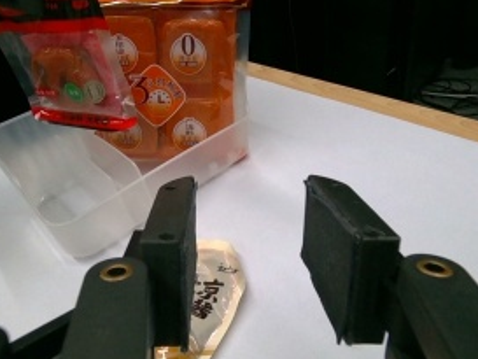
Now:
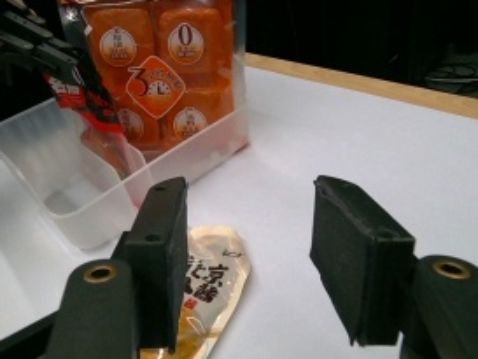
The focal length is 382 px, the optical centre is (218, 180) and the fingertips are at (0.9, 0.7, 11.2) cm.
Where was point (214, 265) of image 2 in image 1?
[209, 280]
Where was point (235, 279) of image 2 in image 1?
[230, 295]
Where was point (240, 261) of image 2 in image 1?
[236, 277]
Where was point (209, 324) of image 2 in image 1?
[203, 342]
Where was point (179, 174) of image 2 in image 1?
[186, 174]
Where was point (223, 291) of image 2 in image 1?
[217, 307]
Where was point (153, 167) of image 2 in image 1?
[149, 177]
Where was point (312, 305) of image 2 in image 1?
[307, 322]
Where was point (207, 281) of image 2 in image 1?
[202, 296]
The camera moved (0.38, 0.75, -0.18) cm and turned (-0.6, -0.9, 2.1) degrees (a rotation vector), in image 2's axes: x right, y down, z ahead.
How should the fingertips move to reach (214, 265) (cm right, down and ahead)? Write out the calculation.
Same point in image 1: (209, 280)
Lens distortion: small
Corrected for the turn = (209, 280) rotated by (0.6, 0.9, -2.1) degrees = (219, 276)
Disparity in y = 276 - 265 = 11 px
Pixels from centre = 276 - 180 = 96 px
Depth = (focal length * move down - pixels from centre * move ahead) / disparity = (382 * 0.75 - 96 * (-0.18)) / 11 = (286.5 - (-17.28)) / 11 = 303.78 / 11 = 27.6 cm
Right of the camera = (x - centre x) * depth / focal length = (214 - 218) * 27.6 / 382 = -0.3 cm
Down from the camera = (y - centre y) * depth / focal length = (265 - 180) * 27.6 / 382 = 6.1 cm
Offset = (right, down, depth) - fingertips = (-0.3, 6.1, 27.6) - (0.9, 0.7, 11.2) = (-1.2, 5.4, 16.4) cm
Between the fingers? no
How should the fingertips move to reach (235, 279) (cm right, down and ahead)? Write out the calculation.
Same point in image 1: (230, 295)
Lens distortion: small
Corrected for the turn = (230, 295) rotated by (0.6, 0.9, -2.1) degrees = (240, 290)
Disparity in y = 290 - 279 = 11 px
Pixels from centre = 290 - 180 = 110 px
Depth = (focal length * move down - pixels from centre * move ahead) / disparity = (382 * 0.75 - 110 * (-0.18)) / 11 = (286.5 - (-19.8)) / 11 = 306.3 / 11 = 27.8 cm
Right of the camera = (x - centre x) * depth / focal length = (235 - 218) * 27.8 / 382 = 1.2 cm
Down from the camera = (y - centre y) * depth / focal length = (279 - 180) * 27.8 / 382 = 7.2 cm
Offset = (right, down, depth) - fingertips = (1.2, 7.2, 27.8) - (0.9, 0.7, 11.2) = (0.3, 6.5, 16.6) cm
Between the fingers? no
